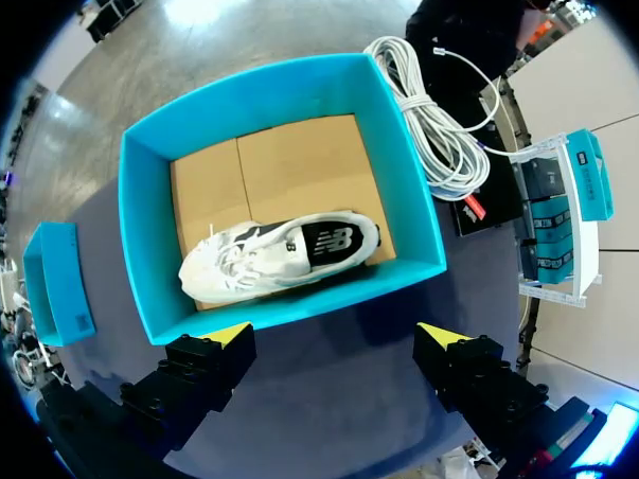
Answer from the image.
Q1. How far off is the spot at x=306, y=410 from whoever took this picture?
(A) 608 millimeters (B) 1084 millimeters (C) 191 millimeters (D) 341 millimeters
A1. D

Q2. Find the depth of the spot at x=380, y=358.
(A) 349 millimeters (B) 95 millimeters (C) 182 millimeters (D) 50 millimeters
A2. A

Q3. Quick one: the spot at x=208, y=313 nearer the lens than the spot at x=386, y=282?
(A) No (B) Yes
A3. A

Q4. What's the distance to the spot at x=260, y=318 from the camera position?
(A) 222 millimeters (B) 117 millimeters (C) 422 millimeters
A4. A

Q5. Tell me how far into the scene the spot at x=383, y=138 sits, measured from the camera.
(A) 278 millimeters (B) 762 millimeters (C) 460 millimeters
A5. A

